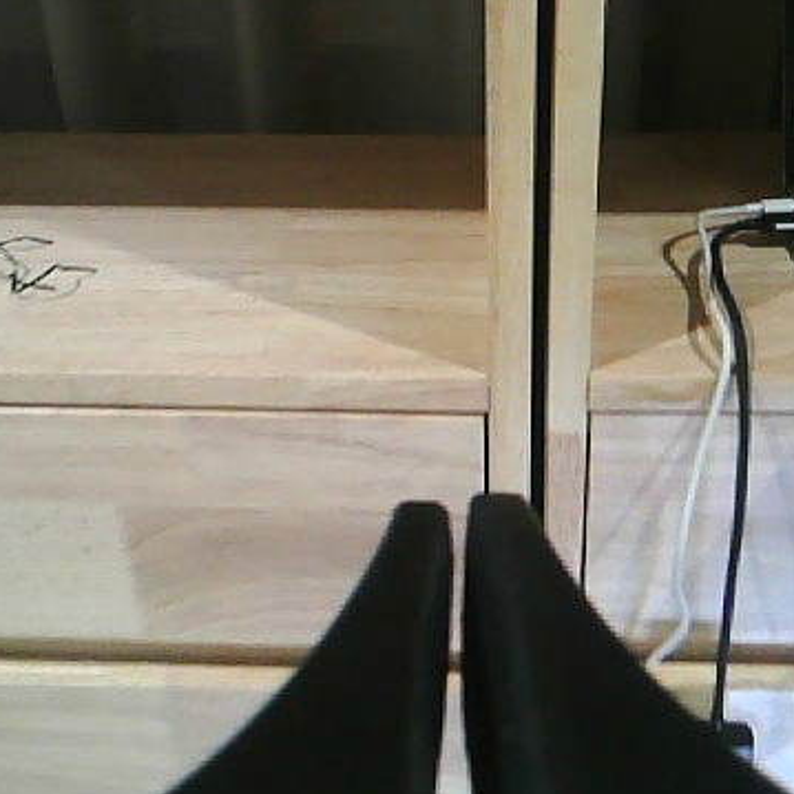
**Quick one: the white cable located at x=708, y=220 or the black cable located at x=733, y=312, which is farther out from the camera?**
The white cable.

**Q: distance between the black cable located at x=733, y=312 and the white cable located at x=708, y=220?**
5.0 inches.

